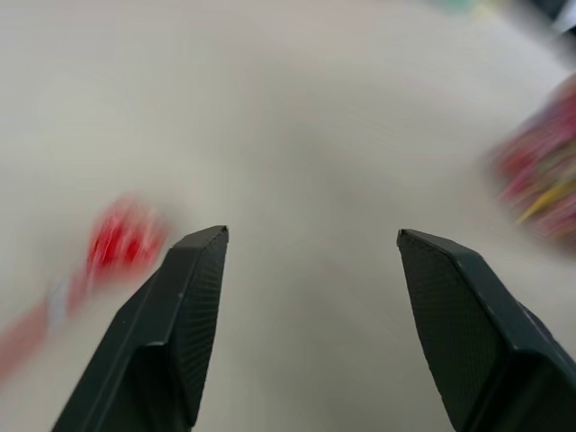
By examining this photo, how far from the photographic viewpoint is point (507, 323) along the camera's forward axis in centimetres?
6.0

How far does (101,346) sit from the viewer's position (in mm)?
60

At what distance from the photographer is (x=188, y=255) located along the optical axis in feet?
0.241

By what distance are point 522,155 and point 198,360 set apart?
0.980ft

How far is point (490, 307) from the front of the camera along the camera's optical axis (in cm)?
6.2

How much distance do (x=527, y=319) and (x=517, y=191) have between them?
0.764ft

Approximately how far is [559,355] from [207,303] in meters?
0.066

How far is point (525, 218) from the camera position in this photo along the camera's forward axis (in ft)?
0.781

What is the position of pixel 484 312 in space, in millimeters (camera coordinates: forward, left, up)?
(62, -35, -17)

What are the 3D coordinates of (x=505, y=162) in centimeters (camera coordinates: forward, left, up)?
(26.6, -16.5, 4.2)

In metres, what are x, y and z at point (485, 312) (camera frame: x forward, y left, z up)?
(0.062, -0.035, -0.017)

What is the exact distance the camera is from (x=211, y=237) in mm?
86

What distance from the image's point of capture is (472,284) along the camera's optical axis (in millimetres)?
66

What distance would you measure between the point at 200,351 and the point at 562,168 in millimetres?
303

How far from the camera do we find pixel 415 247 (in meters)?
0.092

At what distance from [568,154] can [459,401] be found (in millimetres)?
275

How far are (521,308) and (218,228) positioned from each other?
7.0 centimetres

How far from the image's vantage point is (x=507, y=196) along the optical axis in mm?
244
